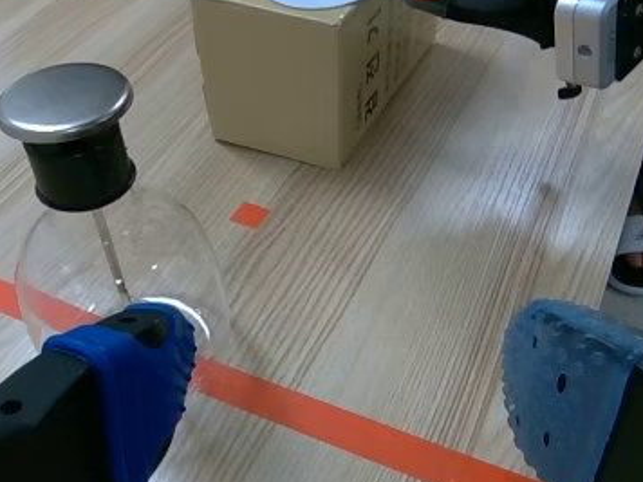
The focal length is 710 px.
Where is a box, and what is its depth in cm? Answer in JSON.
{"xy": [297, 82], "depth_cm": 42.2}
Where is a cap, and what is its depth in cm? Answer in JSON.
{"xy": [64, 111], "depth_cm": 24.8}
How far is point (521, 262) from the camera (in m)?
0.392
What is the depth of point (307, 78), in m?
0.416
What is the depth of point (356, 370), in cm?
35.2
